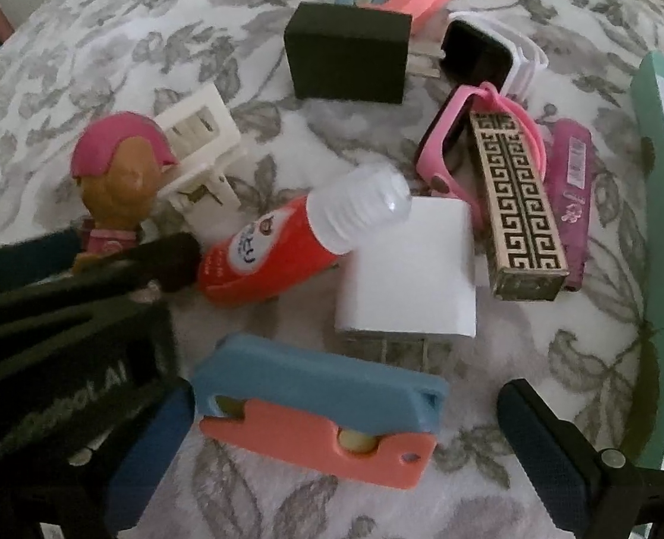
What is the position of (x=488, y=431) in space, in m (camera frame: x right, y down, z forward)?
(0.052, 0.054, 0.107)

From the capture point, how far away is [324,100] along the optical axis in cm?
16.0

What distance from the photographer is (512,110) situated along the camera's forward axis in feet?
0.424

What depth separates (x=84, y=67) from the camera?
0.215 m

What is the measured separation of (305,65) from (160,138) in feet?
0.226

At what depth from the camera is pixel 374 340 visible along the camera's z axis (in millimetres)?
122

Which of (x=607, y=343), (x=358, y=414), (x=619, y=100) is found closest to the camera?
(x=358, y=414)

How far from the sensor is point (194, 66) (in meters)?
0.183

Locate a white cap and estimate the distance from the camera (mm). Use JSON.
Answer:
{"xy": [358, 207], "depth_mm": 89}

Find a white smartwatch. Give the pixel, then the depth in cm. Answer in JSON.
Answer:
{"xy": [480, 50], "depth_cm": 13.3}

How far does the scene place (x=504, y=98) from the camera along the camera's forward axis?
5.09 inches

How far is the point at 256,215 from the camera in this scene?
0.143 meters

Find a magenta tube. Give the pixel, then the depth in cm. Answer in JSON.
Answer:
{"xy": [572, 187], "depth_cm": 12.0}

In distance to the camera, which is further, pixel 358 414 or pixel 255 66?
pixel 255 66

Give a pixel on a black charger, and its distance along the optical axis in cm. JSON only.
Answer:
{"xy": [349, 59], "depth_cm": 13.4}

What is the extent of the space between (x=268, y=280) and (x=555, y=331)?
101 millimetres

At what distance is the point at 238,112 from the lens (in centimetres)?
16.4

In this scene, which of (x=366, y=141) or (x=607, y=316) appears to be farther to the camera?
(x=366, y=141)

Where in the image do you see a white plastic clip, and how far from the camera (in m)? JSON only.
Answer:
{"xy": [203, 151], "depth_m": 0.130}

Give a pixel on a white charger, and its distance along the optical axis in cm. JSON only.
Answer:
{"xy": [411, 270], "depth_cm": 10.1}

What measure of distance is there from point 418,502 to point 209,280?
0.335ft

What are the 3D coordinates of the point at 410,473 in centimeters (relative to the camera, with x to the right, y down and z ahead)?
(2.1, 5.5, 8.7)

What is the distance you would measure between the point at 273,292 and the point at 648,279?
14.9cm
